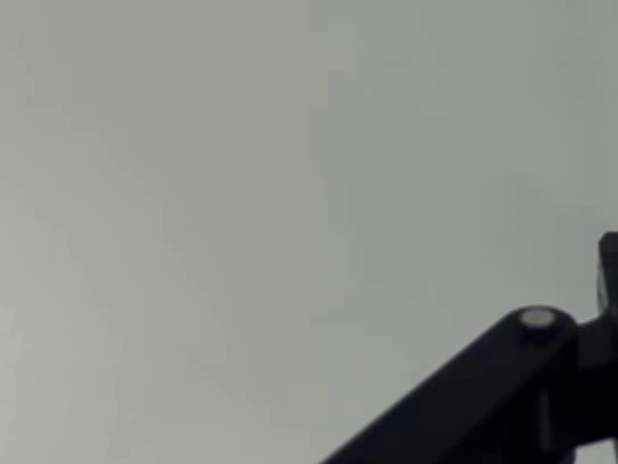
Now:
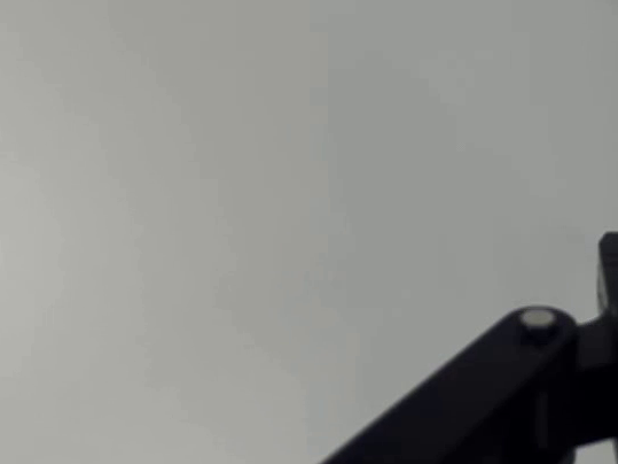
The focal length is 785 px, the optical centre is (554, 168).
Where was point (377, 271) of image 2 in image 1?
[310, 294]
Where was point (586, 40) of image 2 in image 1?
[460, 18]
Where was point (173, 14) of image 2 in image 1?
[34, 87]
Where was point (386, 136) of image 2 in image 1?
[285, 159]
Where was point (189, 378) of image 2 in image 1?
[151, 443]
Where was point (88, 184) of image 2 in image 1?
out of view
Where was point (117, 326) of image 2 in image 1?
[65, 411]
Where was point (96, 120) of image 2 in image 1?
out of view
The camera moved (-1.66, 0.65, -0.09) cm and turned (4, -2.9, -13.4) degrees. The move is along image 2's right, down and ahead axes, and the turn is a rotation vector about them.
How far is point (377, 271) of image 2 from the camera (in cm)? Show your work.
Match in image 1: (310, 294)
Lens distortion: small
With the camera's turn undone = (310, 294) rotated by (-4, 2.9, 13.4) degrees = (321, 293)
Parallax in x = 321 − 377 = -56 px
Pixels from centre = 321 − 554 = -233 px
Depth = (focal length × move right − pixels from centre × move ahead) / parallax = (785 × (-1.66) − (-233) × (-0.09)) / (-56) = (-1303.1 − 20.97) / (-56) = -1324.07 / (-56) = 23.6 cm
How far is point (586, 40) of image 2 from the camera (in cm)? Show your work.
Match in image 1: (460, 18)
Lens distortion: small
With the camera's turn undone = (460, 18) rotated by (-4, 2.9, 13.4) degrees = (531, 61)
Parallax in x = 531 − 586 = -55 px
Pixels from centre = 531 − 554 = -23 px
Depth = (focal length × move right − pixels from centre × move ahead) / parallax = (785 × (-1.66) − (-23) × (-0.09)) / (-55) = (-1303.1 − 2.07) / (-55) = -1305.17 / (-55) = 23.7 cm
